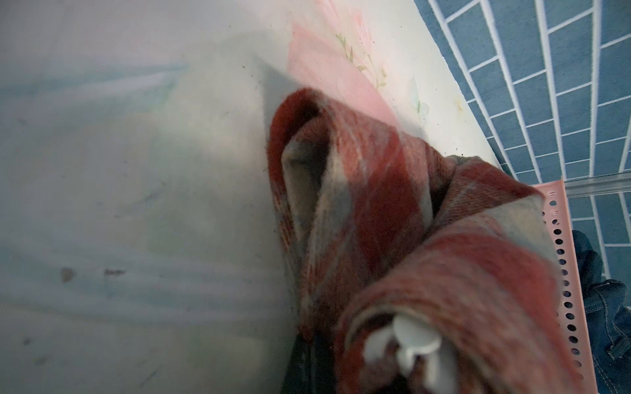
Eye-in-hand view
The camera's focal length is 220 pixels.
A string stretched from the spot at pixel (114, 106) to the spot at pixel (317, 358) would measure 0.10 m.
From where the picture was taken, the spot at pixel (238, 273) is about 0.08 m away.
The depth of the spot at pixel (367, 31) exceeds that of the spot at pixel (291, 222) by 0.06 m.
Relative to the camera, the spot at pixel (317, 358) sits at a depth of 0.08 m.
